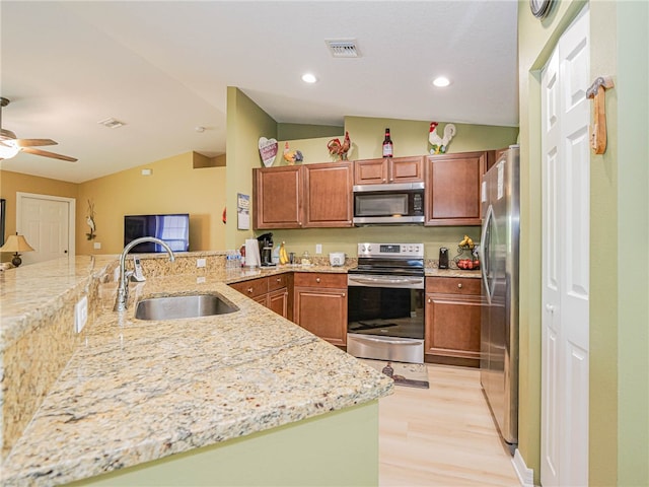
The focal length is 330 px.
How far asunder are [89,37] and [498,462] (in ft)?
13.9

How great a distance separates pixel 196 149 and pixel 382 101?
4.06m

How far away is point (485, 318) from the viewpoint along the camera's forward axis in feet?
7.80

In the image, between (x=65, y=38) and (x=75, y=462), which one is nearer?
(x=75, y=462)

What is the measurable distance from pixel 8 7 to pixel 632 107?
364 centimetres

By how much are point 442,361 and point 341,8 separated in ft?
9.53

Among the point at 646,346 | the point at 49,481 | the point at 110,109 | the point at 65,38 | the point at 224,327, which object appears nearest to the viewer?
the point at 49,481

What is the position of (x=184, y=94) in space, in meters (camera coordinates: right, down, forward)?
(-1.68, -1.78, 3.92)

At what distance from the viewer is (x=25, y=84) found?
129 inches

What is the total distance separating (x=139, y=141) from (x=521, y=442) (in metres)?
5.89

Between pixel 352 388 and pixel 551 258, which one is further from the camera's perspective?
pixel 551 258

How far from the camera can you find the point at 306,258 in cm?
405

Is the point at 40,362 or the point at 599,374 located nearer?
the point at 40,362

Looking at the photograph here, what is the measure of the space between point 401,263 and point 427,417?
5.64 feet

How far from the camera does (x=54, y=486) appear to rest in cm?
44

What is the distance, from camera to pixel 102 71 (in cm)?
325

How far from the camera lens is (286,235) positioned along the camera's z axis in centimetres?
416

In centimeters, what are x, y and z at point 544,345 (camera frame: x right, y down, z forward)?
(100, 47, 150)

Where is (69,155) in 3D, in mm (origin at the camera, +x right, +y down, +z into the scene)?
(-4151, -1428, 5324)

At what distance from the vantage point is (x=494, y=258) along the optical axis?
2074mm

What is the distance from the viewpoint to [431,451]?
183 centimetres

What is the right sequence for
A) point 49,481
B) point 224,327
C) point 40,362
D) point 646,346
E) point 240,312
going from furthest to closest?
point 240,312, point 224,327, point 646,346, point 40,362, point 49,481

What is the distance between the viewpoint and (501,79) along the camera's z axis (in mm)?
2508
